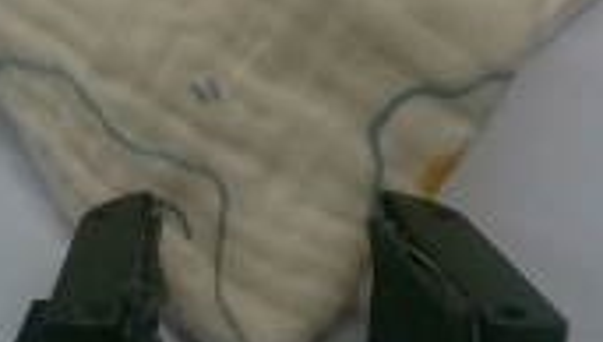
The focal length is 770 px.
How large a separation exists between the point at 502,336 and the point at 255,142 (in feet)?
0.141

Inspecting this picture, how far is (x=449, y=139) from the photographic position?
10.3 centimetres

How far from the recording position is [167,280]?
99mm

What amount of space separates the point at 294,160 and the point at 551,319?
0.040 metres

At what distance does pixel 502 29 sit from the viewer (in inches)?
4.56

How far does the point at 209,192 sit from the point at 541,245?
0.055m

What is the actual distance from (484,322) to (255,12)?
5.0 cm

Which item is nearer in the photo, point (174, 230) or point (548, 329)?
point (548, 329)

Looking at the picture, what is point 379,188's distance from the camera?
102 millimetres

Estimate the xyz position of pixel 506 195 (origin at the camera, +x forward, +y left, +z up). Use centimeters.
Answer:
(12.8, -3.2, -0.4)

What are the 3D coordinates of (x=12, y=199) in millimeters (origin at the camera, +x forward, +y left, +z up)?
(130, 51, -5)

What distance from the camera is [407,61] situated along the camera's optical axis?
0.102 metres

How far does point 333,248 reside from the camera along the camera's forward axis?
100 millimetres

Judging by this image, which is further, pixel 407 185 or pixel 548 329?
pixel 407 185

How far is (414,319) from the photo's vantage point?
84 millimetres

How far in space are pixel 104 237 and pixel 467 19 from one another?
2.42 inches

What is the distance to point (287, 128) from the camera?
101 millimetres

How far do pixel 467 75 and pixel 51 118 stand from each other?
0.058 meters

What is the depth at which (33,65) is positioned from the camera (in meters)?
0.108

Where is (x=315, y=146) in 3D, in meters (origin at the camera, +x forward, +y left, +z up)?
(0.101, -0.002, 0.003)
